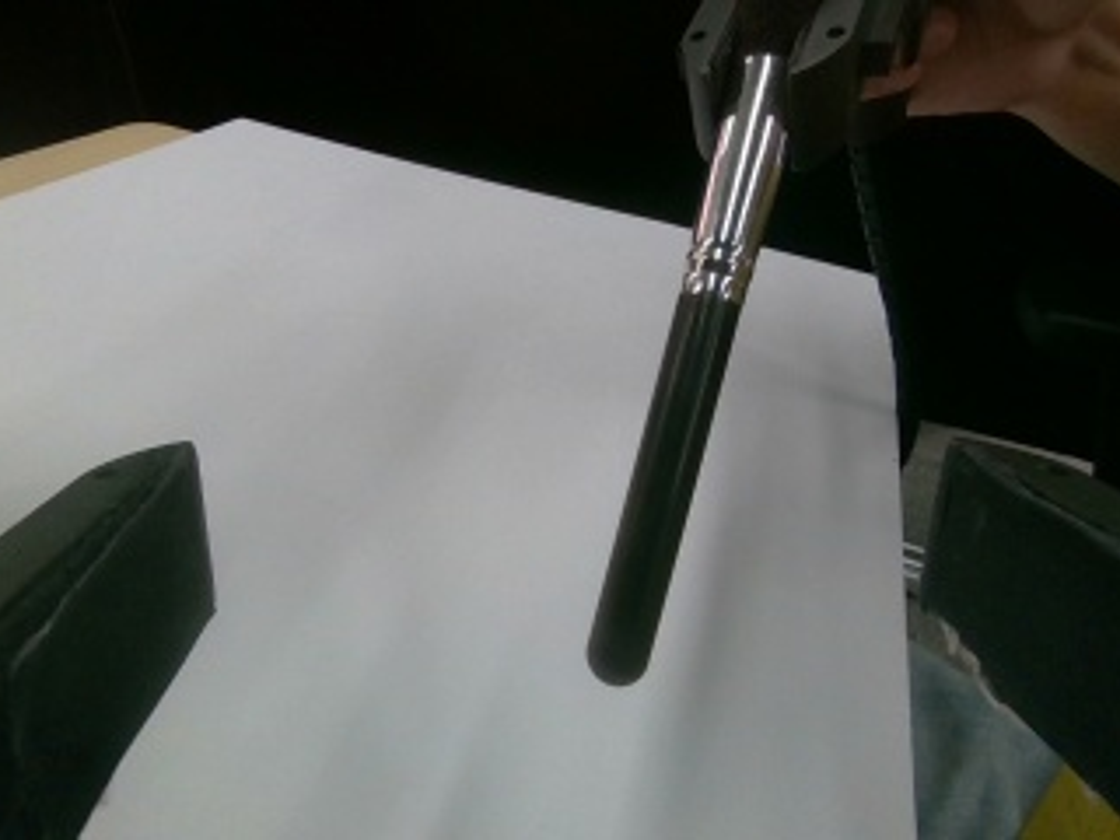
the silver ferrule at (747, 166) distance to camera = 136mm
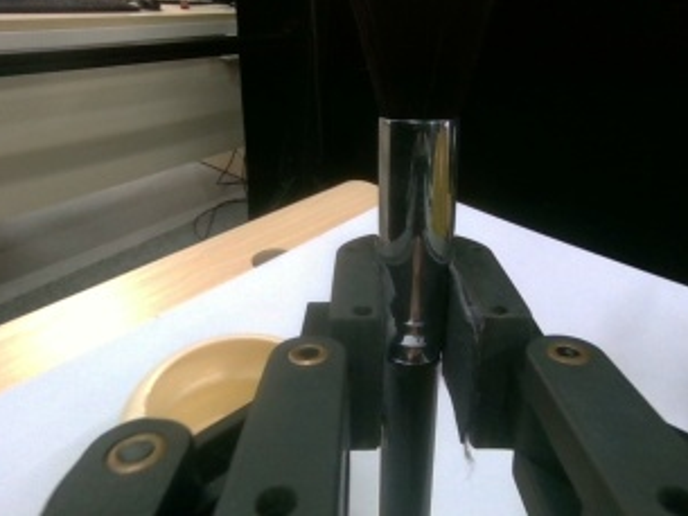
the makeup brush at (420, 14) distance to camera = 71mm
